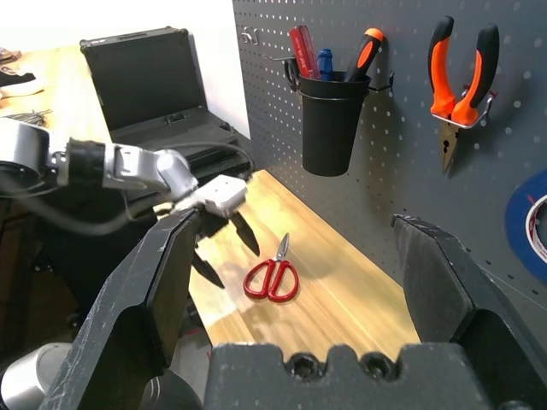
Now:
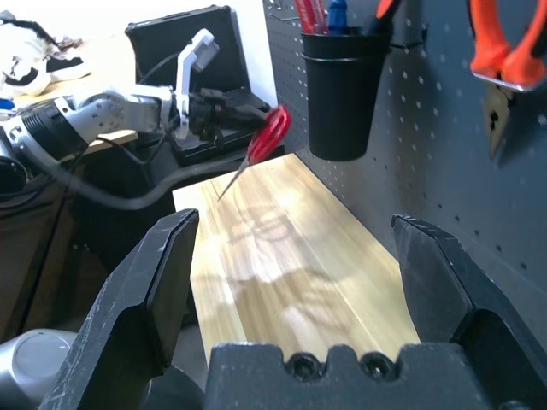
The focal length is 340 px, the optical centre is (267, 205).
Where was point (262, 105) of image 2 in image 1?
[223, 124]
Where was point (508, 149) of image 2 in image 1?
[455, 166]
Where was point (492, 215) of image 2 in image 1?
[445, 214]
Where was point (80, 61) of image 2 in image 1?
[33, 78]
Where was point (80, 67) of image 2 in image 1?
[33, 84]
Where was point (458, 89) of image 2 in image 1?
[417, 122]
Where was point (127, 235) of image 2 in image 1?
[97, 253]
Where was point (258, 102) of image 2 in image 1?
[218, 121]
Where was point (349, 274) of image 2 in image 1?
[330, 272]
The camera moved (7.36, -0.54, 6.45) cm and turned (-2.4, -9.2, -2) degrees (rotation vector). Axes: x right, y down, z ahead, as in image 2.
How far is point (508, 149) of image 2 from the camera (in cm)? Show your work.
Match in image 1: (455, 166)
Lens distortion: small
Without the rotation = (455, 166) rotated by (2.4, 9.2, 2) degrees = (537, 155)
Parallax in x = 537 − 508 = 29 px
Pixels from centre = 537 − 267 = 270 px
Depth = (focal length × move right − pixels from centre × move ahead) / parallax = (340 × 7.36 − 270 × 6.45) / 29 = (2502.4 − 1741.5) / 29 = 760.9 / 29 = 26.2 cm
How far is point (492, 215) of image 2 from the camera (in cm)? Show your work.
Match in image 1: (445, 214)
Lens distortion: small
Without the rotation = (445, 214) rotated by (2.4, 9.2, 2) degrees = (521, 208)
Parallax in x = 521 − 492 = 29 px
Pixels from centre = 521 − 267 = 254 px
Depth = (focal length × move right − pixels from centre × move ahead) / parallax = (340 × 7.36 − 254 × 6.45) / 29 = (2502.4 − 1638.3) / 29 = 864.1 / 29 = 29.8 cm
